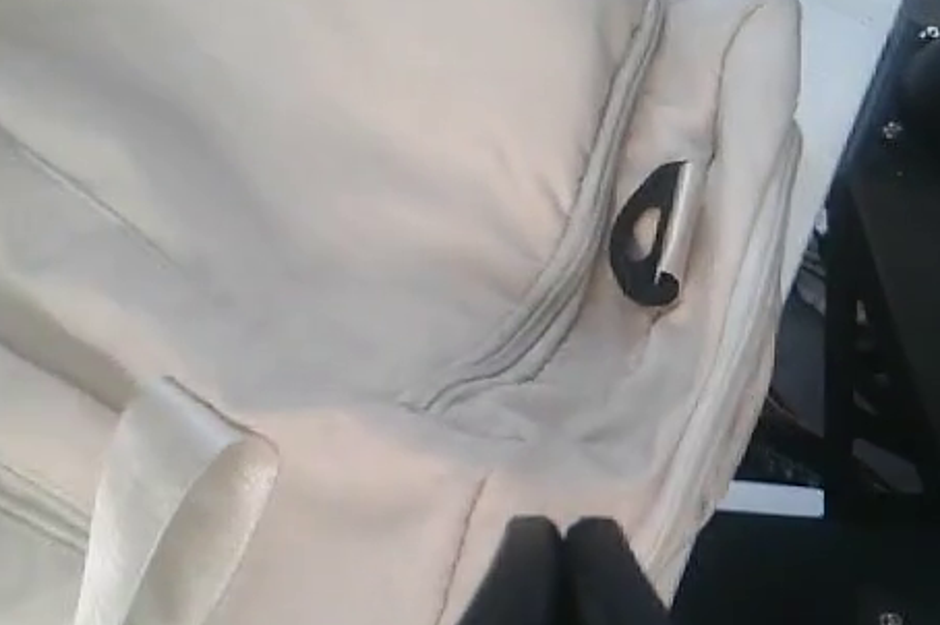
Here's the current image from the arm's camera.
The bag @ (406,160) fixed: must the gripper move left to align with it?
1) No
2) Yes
2) Yes

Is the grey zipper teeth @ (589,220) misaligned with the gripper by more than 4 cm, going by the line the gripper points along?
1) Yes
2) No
2) No

